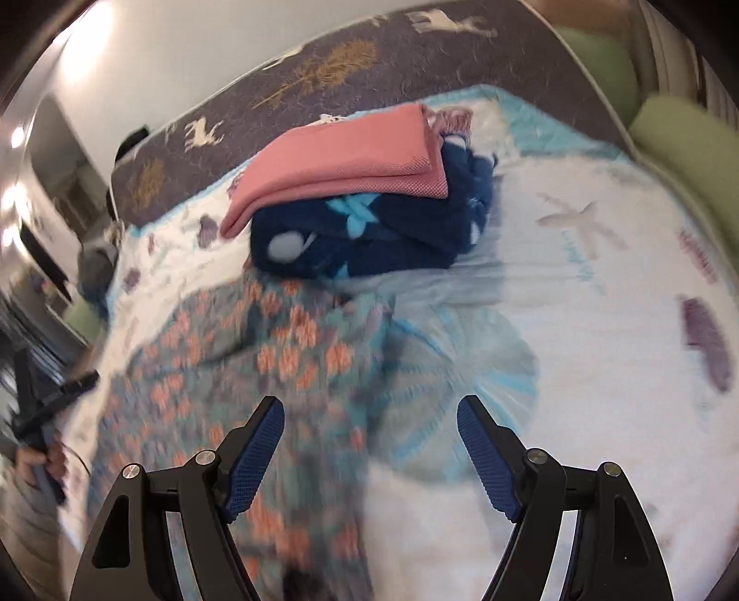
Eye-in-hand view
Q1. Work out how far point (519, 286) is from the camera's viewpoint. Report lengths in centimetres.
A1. 18.3

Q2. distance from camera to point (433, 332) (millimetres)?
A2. 176

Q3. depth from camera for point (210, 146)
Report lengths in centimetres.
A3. 74.0

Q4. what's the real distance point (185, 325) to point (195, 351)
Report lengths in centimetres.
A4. 6.7

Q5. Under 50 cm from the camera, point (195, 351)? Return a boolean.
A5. True

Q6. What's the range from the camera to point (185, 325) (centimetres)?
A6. 28.7

